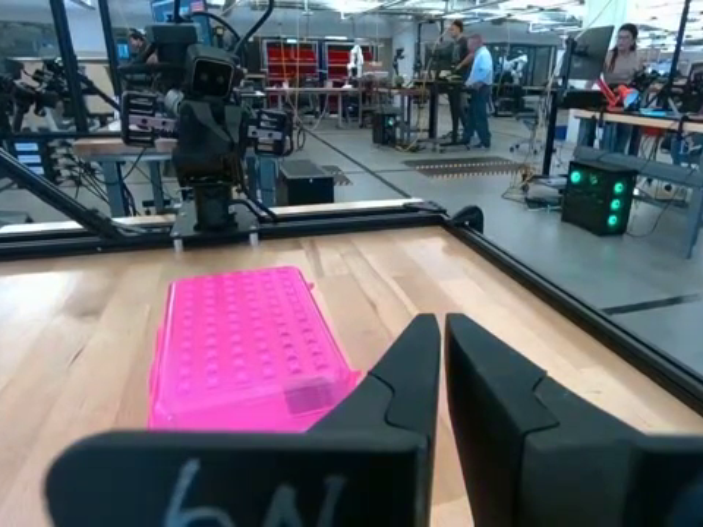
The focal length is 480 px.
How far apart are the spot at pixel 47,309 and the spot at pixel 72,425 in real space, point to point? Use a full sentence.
The 3D distance between the spot at pixel 47,309 and the spot at pixel 72,425 comes to 230 mm.
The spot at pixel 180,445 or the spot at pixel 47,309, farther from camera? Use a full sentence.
For the spot at pixel 180,445 versus the spot at pixel 47,309, the deeper object is the spot at pixel 47,309.
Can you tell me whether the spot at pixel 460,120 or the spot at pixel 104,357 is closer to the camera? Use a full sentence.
Measured from the camera, the closer of the spot at pixel 460,120 and the spot at pixel 104,357 is the spot at pixel 104,357.
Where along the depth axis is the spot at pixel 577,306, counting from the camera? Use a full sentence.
Judging by eye, the spot at pixel 577,306 is 490 mm from the camera.
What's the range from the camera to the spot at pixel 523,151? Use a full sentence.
The spot at pixel 523,151 has a depth from the camera of 4684 mm.
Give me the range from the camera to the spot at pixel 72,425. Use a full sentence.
The distance from the camera to the spot at pixel 72,425 comes out to 364 mm.
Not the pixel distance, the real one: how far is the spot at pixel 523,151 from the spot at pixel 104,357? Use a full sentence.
The distance from the spot at pixel 523,151 to the spot at pixel 104,357 is 4838 mm.
